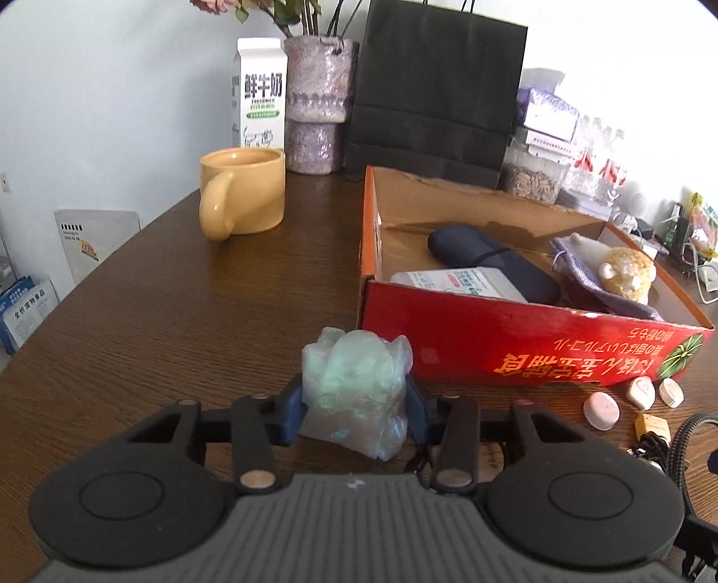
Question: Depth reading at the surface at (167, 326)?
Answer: approximately 21.4 cm

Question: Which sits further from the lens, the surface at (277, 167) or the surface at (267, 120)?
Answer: the surface at (267, 120)

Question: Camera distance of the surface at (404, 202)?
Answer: approximately 35.6 cm

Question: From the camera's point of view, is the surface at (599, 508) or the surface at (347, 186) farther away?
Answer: the surface at (347, 186)

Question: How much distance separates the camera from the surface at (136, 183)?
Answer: approximately 67.0 cm

